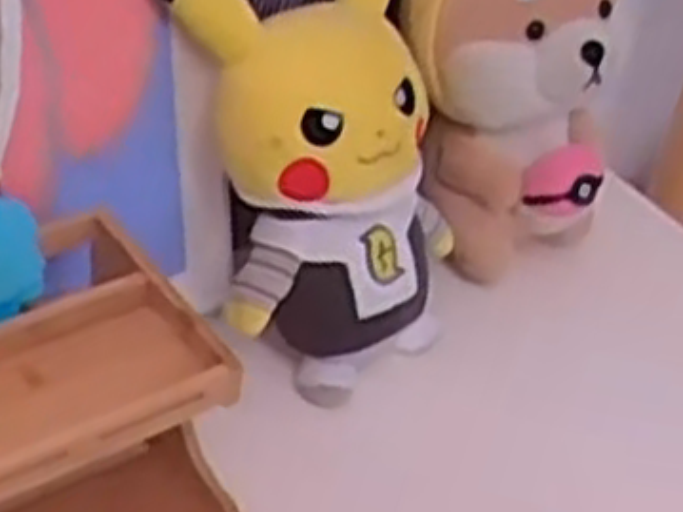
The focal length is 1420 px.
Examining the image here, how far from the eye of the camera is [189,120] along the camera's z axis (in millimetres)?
1014

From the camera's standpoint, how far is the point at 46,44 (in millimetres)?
952

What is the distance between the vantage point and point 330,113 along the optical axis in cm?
97.0

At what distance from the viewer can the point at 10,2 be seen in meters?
0.92

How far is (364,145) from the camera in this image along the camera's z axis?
980 mm

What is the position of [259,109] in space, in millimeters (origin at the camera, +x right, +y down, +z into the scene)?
(-56, -100, 975)

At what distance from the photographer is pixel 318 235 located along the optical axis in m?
1.01

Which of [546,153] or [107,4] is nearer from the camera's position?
[107,4]

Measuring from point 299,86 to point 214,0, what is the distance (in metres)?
0.08

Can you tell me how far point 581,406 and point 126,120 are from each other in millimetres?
447

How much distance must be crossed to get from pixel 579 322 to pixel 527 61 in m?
0.23

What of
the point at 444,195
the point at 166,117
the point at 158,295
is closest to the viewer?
the point at 158,295

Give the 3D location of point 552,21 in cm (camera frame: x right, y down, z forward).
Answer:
(15.7, -17.5, 108.5)

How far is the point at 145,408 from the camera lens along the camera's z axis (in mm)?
822

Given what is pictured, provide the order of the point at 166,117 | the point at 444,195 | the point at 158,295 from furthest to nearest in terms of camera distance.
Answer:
the point at 444,195 → the point at 166,117 → the point at 158,295

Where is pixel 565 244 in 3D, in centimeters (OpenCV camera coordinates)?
(18.2, -0.9, 116.9)

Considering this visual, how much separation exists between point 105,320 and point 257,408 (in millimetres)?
165

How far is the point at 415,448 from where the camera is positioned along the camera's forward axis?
1.11 meters

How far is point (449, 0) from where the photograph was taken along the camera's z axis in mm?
1056

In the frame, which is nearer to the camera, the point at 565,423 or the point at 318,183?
the point at 318,183

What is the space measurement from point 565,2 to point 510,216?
6.90 inches

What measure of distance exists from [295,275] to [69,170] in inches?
7.52

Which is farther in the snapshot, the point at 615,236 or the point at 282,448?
the point at 615,236
